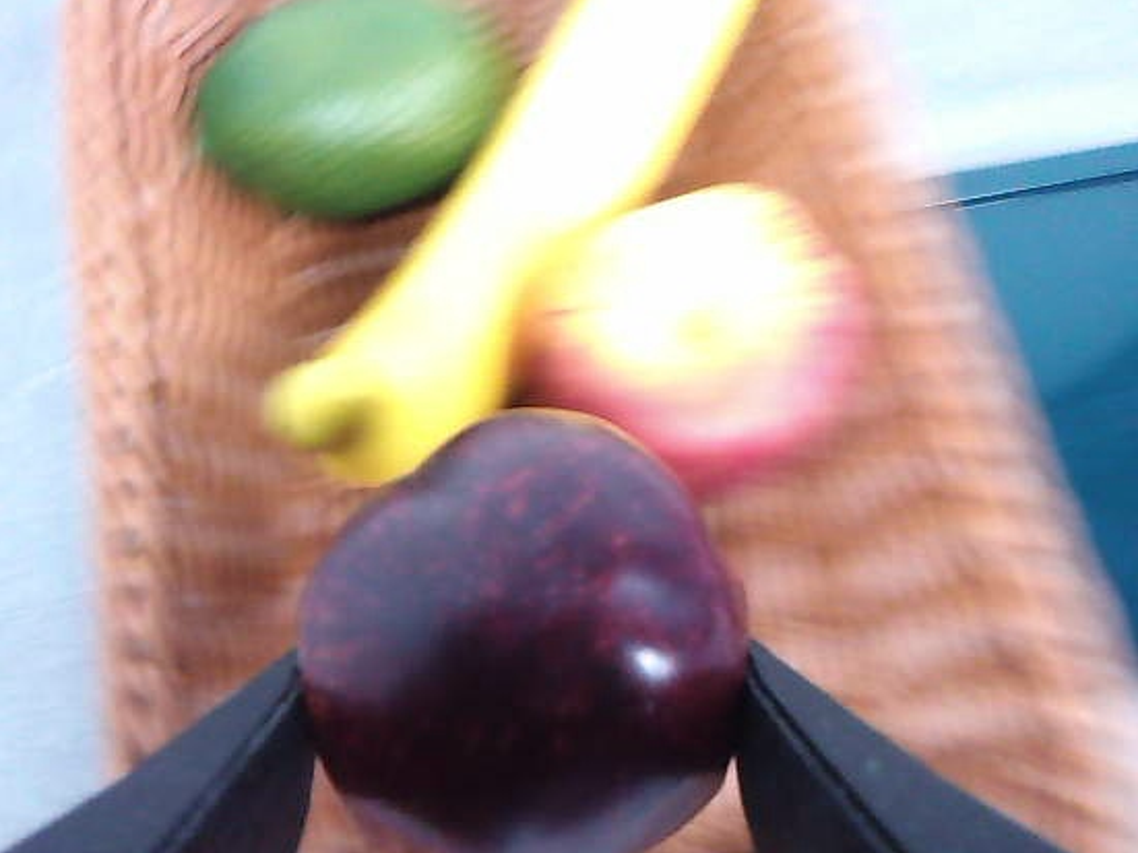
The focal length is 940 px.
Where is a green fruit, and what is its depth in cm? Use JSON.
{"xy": [350, 93], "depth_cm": 23.4}
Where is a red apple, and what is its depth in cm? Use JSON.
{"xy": [701, 329], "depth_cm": 20.0}
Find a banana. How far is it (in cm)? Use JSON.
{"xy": [513, 238], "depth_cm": 22.3}
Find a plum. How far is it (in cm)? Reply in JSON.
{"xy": [525, 649], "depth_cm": 8.8}
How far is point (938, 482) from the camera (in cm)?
21.1
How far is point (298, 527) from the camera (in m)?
0.249
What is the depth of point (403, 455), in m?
0.205
